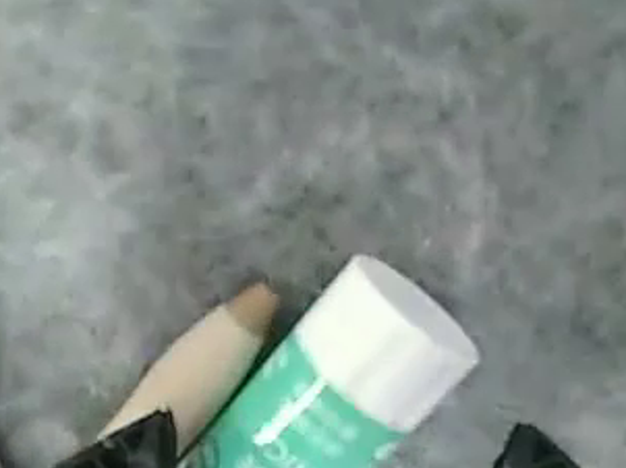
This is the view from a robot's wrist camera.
Input: What depth does the camera see the surface at (374, 303) at? No need to be exact.
Output: Roughly 11 cm.
Input: Is the surface at (467, 334) in excess of 20 cm from the lens? Return a boolean.
Output: false
Input: How far does the surface at (394, 415) lie from the point of view of this shot? No need to be exact.
Output: Looks like 12 cm.
Input: How far off is the surface at (604, 156) from whoever took this picture? No need to be exact.
Output: Looks like 12 cm.
Input: Guess how far the surface at (386, 73) is from the lens. No need to be exact.
Output: The depth is 12 cm.
